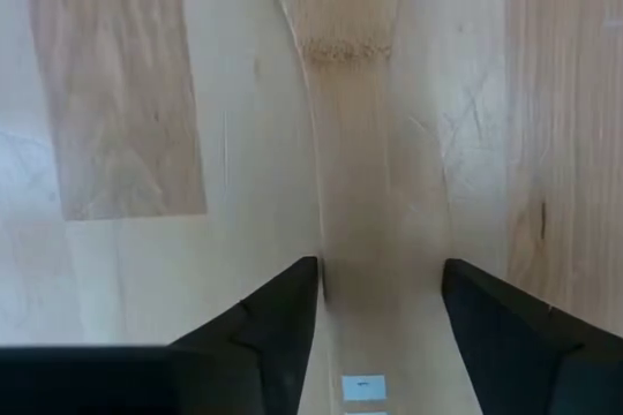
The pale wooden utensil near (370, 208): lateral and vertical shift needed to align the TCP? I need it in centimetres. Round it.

left: 0 centimeters and up: 2 centimeters

